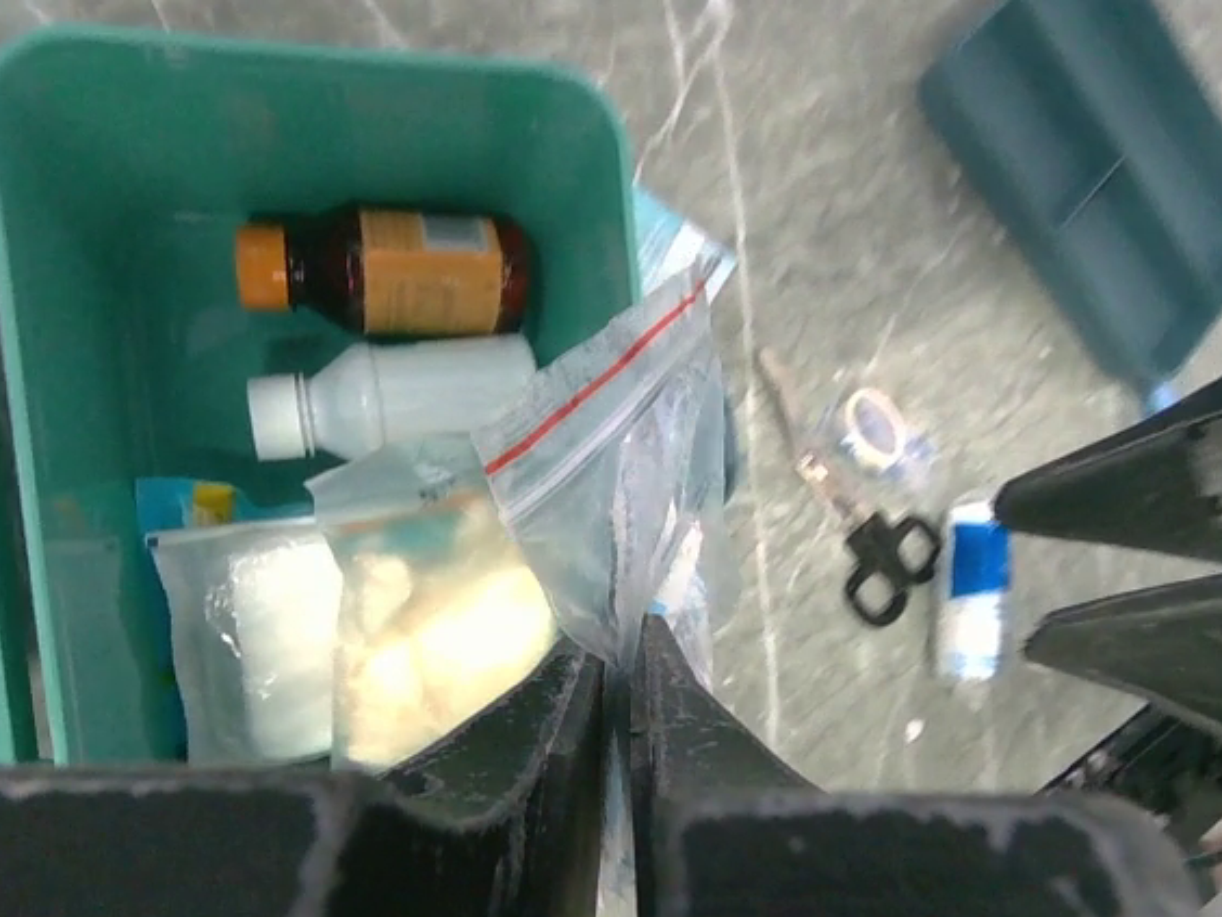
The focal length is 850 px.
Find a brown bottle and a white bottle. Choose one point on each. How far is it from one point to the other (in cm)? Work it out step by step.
Brown bottle: pixel (388, 272), depth: about 29.3 cm
White bottle: pixel (384, 395), depth: about 29.2 cm
Offset across the image: about 4.3 cm
Depth offset = 29.3 - 29.2 = 0.1 cm
Total distance = sqrt(offset across the image^2 + depth offset^2) = sqrt(4.3^2 + 0.1^2) = 4.3 cm
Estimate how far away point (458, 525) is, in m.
0.272
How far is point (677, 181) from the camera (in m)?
0.384
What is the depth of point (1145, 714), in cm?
48.5
